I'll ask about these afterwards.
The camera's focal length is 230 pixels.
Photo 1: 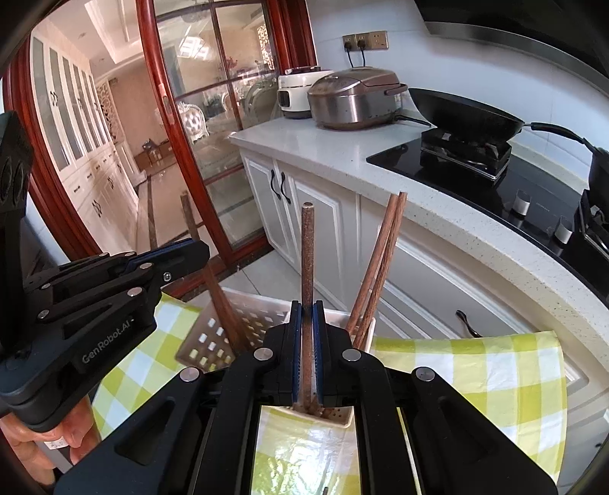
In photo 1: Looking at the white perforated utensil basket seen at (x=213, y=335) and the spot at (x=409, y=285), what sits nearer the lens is the white perforated utensil basket seen at (x=213, y=335).
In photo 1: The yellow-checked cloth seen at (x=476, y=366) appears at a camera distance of 23.0 centimetres.
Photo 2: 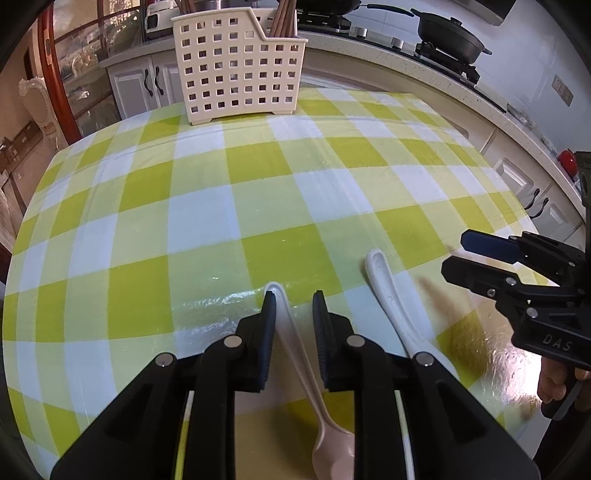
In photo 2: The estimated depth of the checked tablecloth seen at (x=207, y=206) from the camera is 17.5 centimetres.
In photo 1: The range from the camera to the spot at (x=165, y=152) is 420.8 centimetres.
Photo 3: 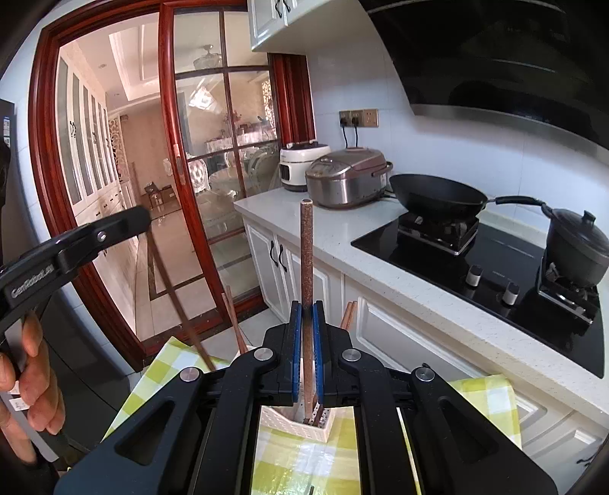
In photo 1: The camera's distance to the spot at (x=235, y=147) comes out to 118.4 centimetres.
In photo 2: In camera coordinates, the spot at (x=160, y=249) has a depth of 15.0 centimetres.
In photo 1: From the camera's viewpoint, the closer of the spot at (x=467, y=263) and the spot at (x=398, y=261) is the spot at (x=467, y=263).
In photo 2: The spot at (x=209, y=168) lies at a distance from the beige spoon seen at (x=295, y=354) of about 17.7 centimetres.
